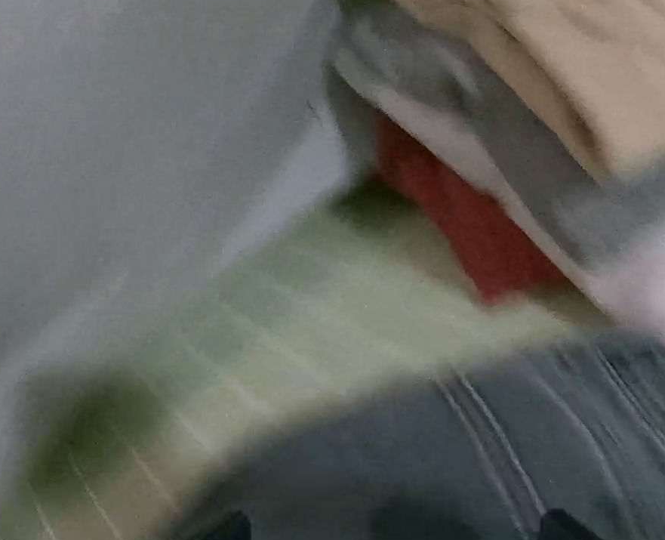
- the surface at [197, 124] range from camera: 29.6 centimetres
- depth reading for the surface at [52, 182]: 23.8 centimetres
- more distant of the surface at [63, 295] / the surface at [286, 172]: The surface at [286, 172]
